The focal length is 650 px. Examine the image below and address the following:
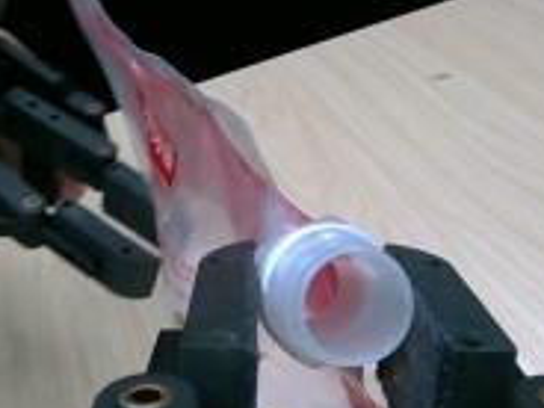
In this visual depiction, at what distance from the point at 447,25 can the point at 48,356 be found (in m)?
0.42

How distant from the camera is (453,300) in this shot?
8.6 centimetres

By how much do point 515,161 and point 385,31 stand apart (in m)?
0.21

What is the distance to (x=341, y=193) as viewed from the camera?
41.0 cm

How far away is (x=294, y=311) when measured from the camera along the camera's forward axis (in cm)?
8.8

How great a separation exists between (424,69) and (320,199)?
0.558ft

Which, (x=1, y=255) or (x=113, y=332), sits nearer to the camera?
(x=113, y=332)

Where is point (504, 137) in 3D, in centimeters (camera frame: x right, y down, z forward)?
(15.4, -4.3, 43.1)

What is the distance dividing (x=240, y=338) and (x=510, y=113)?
0.42m

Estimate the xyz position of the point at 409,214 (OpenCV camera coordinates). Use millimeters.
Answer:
(82, 7, 387)

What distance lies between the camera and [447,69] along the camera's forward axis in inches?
20.01

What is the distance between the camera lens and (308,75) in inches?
20.90

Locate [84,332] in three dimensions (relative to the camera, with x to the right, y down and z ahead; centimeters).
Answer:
(-10.4, 7.2, 35.1)

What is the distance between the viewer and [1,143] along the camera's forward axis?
26.3 cm

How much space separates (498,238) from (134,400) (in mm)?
327

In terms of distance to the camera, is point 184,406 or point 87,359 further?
point 87,359

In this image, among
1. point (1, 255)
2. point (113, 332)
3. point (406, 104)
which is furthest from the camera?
point (406, 104)

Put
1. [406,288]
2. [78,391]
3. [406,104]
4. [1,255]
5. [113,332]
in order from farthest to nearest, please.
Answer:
[406,104], [1,255], [113,332], [78,391], [406,288]

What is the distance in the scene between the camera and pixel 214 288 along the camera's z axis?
89mm

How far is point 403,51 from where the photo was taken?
1.769 feet

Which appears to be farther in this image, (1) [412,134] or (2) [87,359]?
(1) [412,134]

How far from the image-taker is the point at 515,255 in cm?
35.0

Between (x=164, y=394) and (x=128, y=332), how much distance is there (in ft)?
0.95
